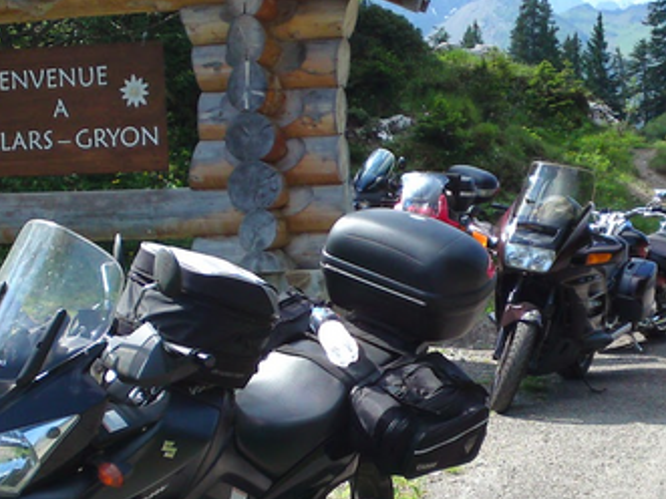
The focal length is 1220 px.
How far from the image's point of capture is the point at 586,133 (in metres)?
29.8

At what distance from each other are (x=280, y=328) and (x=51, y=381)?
1336mm

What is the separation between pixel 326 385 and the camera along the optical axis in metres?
4.22

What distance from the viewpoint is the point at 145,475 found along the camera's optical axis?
339 cm

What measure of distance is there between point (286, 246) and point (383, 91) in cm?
1396

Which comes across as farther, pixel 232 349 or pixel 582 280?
pixel 582 280

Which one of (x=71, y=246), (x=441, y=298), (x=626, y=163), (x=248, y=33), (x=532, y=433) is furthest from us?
(x=626, y=163)

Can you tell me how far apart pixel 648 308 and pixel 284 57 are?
343 centimetres

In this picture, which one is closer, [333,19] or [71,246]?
[71,246]

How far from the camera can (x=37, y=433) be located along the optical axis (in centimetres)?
311

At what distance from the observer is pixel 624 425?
7.71 meters

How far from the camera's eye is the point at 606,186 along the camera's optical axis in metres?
25.2

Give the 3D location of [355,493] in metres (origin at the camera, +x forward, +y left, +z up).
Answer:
(4.60, -0.08, -0.93)

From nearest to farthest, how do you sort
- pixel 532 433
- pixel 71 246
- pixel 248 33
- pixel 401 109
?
pixel 71 246, pixel 532 433, pixel 248 33, pixel 401 109

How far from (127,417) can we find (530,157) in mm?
20517

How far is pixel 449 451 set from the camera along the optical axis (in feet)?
14.0

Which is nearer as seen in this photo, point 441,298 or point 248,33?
point 441,298

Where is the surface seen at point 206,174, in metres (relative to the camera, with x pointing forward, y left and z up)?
(9.80, 1.00, 0.59)

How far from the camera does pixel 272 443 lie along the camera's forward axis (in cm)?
389

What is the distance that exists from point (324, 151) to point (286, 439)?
5756 mm

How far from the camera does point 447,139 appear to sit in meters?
21.5

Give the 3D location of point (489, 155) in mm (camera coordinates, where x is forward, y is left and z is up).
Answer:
(21787, -2759, 1624)

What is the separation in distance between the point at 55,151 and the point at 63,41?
6.99 metres
